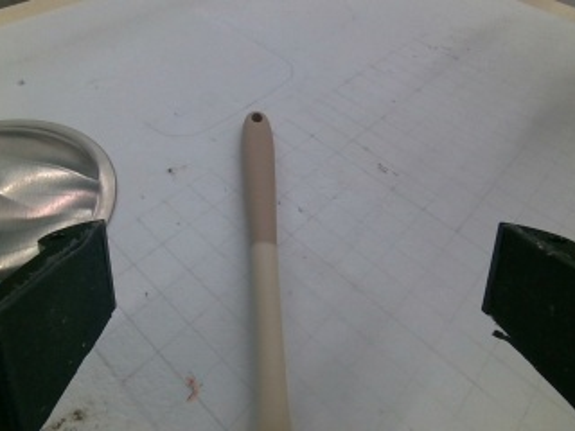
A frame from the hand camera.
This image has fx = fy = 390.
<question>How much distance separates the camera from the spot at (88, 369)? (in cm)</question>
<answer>Depth: 17 centimetres.</answer>
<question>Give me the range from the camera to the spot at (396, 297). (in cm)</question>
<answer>It's roughly 22 centimetres from the lens.</answer>
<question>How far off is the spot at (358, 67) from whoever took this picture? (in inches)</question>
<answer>Estimated at 14 inches.</answer>
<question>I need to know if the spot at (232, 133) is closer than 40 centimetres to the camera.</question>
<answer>Yep</answer>
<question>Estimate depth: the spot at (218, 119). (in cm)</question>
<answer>That's 29 centimetres.</answer>
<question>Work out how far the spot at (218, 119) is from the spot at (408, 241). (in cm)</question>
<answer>16 centimetres or so.</answer>
